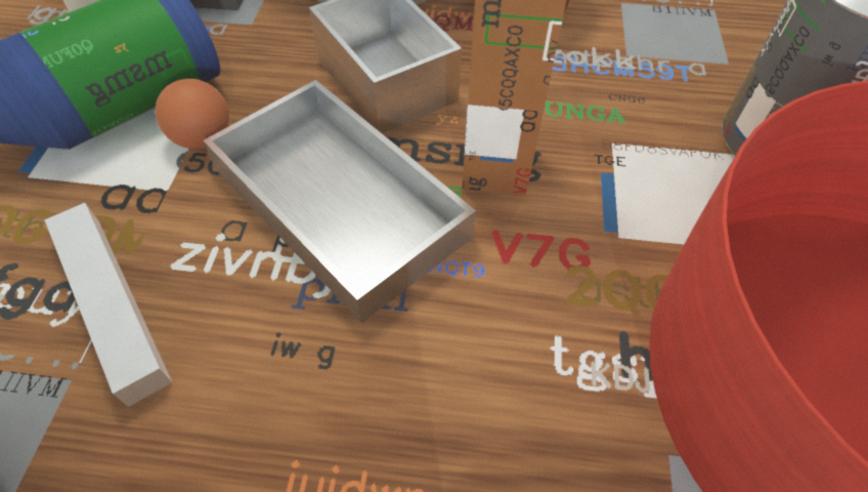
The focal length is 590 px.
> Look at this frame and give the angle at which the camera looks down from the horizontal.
55°
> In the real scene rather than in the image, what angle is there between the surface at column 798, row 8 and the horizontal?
90°
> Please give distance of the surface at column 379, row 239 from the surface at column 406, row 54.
15.6 centimetres
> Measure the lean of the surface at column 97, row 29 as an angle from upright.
67°
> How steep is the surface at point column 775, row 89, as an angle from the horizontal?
90°
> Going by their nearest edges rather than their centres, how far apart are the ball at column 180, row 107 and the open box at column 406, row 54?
7.3 centimetres
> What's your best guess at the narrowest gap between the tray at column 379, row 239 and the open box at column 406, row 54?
1.3 centimetres
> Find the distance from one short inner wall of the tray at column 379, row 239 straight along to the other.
13.0 centimetres
